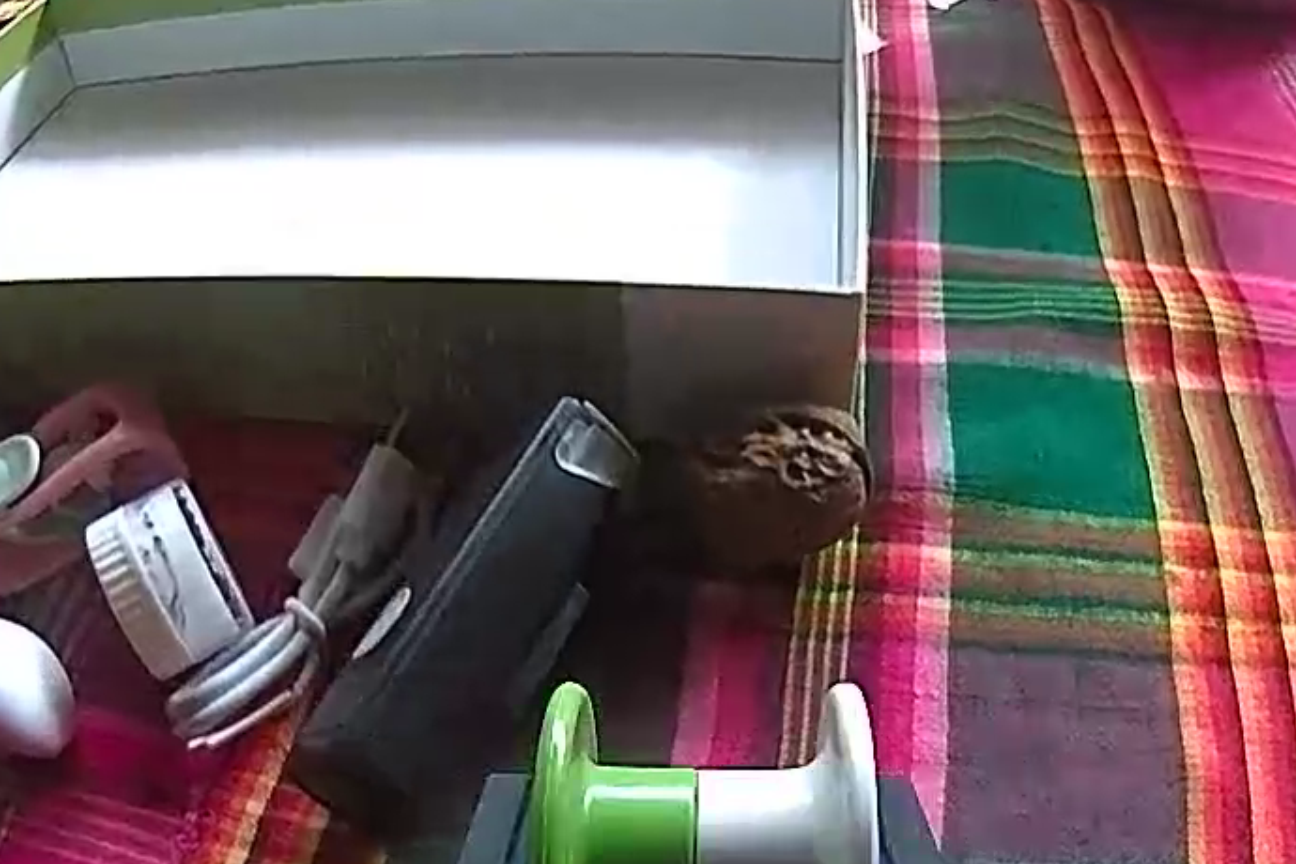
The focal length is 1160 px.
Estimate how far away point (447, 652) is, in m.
0.148
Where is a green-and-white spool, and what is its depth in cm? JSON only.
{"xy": [656, 851], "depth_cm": 10.2}
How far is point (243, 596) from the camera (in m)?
0.184
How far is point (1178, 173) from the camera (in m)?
0.261
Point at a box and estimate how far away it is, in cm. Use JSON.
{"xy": [395, 181], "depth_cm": 26.1}
